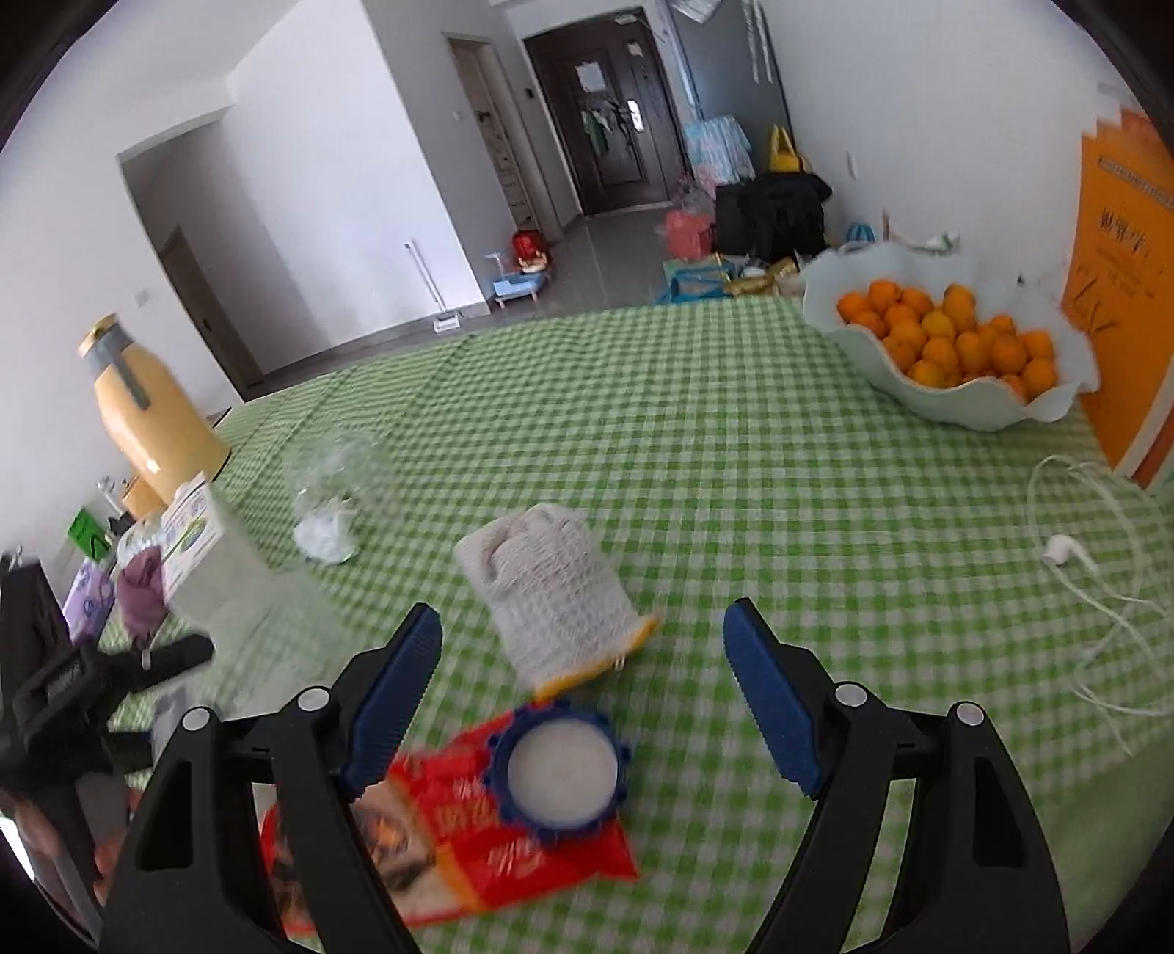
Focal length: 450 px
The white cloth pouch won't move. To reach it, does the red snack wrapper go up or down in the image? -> up
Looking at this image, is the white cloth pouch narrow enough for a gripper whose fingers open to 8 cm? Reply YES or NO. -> YES
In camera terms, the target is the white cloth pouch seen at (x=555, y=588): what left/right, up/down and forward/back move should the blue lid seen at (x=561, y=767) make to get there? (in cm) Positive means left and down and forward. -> (0.3, -6.1, 2.7)
